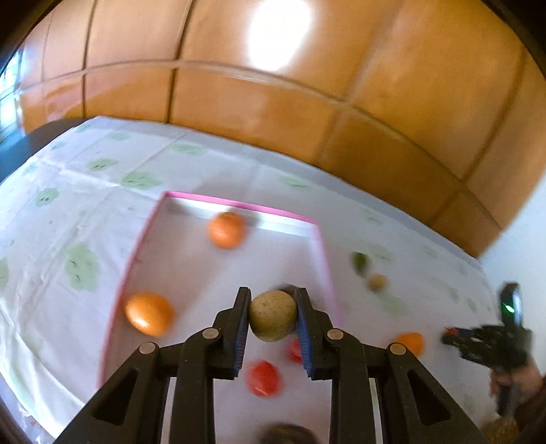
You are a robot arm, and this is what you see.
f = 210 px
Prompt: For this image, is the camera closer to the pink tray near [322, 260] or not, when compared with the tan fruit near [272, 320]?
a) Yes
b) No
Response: b

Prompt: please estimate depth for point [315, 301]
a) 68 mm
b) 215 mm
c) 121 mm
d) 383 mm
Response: b

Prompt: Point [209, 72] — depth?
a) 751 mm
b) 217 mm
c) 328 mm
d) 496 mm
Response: c

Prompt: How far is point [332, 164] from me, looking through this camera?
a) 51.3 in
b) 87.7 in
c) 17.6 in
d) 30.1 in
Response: c

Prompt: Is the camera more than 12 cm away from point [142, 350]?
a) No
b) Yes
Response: a

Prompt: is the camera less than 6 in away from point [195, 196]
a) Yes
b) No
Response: b

